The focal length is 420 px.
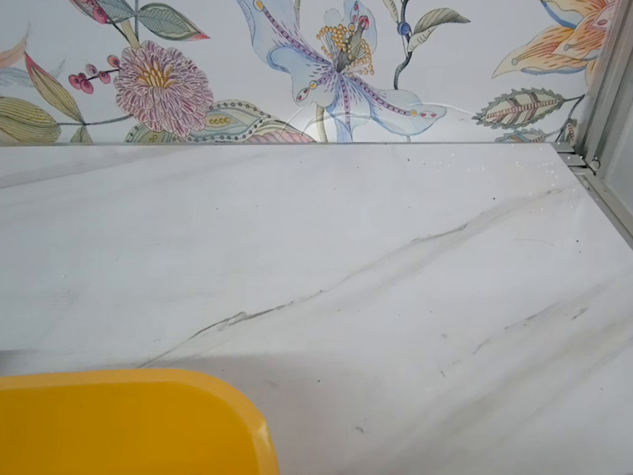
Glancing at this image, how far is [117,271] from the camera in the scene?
1.024 feet

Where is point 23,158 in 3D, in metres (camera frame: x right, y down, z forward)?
(-0.251, -0.064, 0.444)

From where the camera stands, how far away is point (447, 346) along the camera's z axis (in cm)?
23.2

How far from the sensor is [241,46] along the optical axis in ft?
1.48

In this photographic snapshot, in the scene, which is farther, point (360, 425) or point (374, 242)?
point (374, 242)

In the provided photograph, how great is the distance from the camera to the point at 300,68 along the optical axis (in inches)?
17.96

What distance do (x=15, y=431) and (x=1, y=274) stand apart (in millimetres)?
177

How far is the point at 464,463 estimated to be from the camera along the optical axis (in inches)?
7.15

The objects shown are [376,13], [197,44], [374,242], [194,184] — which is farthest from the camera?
[197,44]

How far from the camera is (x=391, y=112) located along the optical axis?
0.47 metres

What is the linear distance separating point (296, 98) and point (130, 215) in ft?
0.67

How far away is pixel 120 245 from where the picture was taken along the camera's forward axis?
334 millimetres

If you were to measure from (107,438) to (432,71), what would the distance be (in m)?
0.41

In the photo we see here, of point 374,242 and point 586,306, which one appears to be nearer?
point 586,306

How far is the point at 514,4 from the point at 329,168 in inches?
9.45

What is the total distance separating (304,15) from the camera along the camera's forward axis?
42.8cm

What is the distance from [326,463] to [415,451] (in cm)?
4.2

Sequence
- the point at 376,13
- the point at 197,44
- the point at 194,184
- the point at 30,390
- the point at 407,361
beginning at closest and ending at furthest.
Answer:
the point at 30,390
the point at 407,361
the point at 194,184
the point at 376,13
the point at 197,44

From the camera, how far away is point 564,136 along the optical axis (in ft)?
1.49

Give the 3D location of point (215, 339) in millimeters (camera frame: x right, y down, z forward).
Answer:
(-55, 56, 258)

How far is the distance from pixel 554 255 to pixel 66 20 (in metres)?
0.47

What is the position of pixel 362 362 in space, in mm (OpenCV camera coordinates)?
(27, 66, 232)
